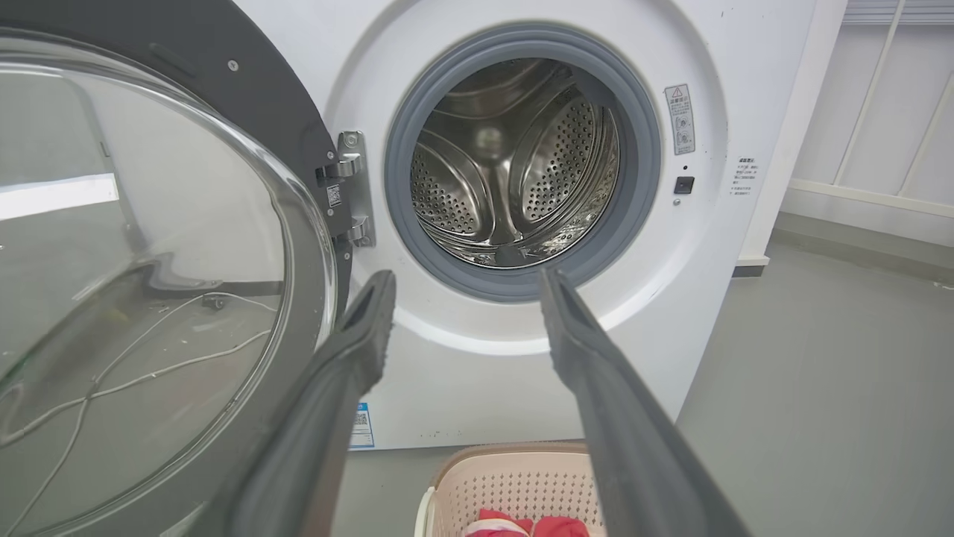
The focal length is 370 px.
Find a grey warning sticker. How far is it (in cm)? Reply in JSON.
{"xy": [677, 94], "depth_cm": 41.3}
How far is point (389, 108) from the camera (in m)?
0.41
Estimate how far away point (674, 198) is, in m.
0.47
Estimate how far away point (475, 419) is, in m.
0.60
